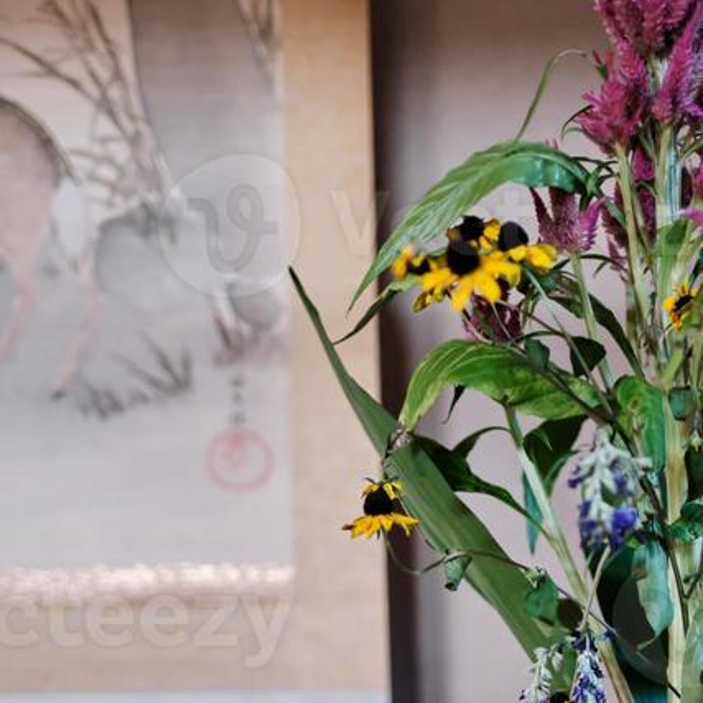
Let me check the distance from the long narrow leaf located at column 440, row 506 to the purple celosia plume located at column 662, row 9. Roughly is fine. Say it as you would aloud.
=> twenty-five centimetres
